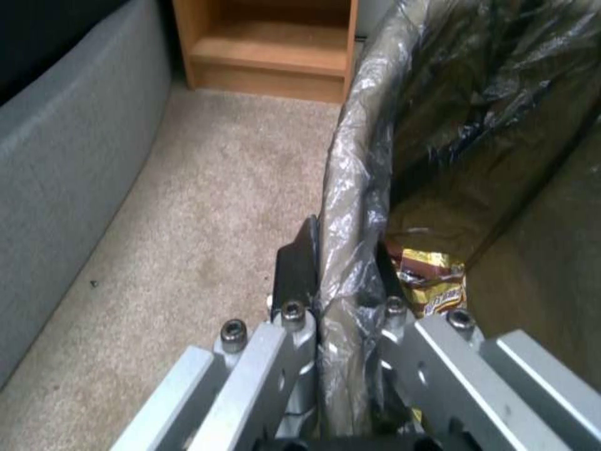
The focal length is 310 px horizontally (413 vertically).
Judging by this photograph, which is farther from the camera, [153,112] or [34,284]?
[153,112]

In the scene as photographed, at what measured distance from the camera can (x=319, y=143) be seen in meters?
0.66

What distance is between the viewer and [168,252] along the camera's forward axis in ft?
1.62

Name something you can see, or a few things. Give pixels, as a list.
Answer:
- brown bag liner (357, 187)

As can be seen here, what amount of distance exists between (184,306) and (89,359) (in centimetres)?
12.3

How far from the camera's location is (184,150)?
2.093 feet

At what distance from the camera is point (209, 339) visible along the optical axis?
41.5 centimetres

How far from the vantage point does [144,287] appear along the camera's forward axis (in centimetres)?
45.7

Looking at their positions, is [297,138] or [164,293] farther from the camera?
[297,138]

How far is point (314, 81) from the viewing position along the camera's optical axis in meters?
0.73

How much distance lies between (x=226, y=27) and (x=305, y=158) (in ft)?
1.30

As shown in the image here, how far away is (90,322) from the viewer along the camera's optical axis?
422 mm

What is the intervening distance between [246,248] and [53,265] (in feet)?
0.86

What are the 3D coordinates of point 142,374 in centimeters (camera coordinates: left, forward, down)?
(19.9, 38.7, 14.0)

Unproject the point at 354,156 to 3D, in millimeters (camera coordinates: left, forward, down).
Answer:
(-20, 113, -19)

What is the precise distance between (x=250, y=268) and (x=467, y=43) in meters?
0.38

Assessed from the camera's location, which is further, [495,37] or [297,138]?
[297,138]

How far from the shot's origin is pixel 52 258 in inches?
16.21
